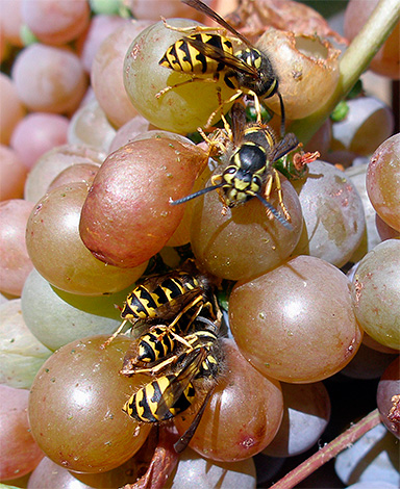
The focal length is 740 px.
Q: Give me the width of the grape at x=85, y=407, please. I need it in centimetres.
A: 1.5 cm
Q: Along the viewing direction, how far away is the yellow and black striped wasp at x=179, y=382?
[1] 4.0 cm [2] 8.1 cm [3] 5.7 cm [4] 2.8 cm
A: [2]
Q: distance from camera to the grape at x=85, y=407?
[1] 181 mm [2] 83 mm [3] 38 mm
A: [2]
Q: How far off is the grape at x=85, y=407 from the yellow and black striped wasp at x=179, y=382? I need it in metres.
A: 0.011 m
